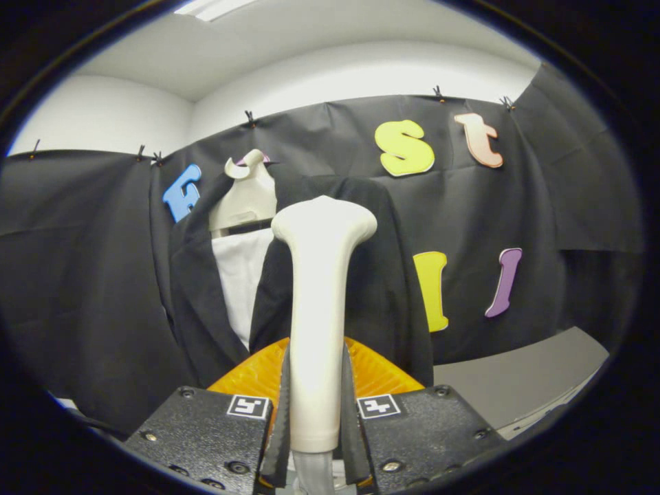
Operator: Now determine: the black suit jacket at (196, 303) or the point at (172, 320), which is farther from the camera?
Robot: The point at (172, 320).
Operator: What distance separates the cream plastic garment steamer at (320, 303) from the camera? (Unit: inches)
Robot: Roughly 4.9 inches.
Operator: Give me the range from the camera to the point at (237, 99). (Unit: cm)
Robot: Roughly 104.9 centimeters.
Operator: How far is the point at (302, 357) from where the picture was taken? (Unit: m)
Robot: Roughly 0.105 meters.
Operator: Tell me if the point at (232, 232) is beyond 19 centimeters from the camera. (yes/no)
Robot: Yes.
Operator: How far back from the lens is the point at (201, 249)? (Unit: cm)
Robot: Roughly 30.0 centimeters.
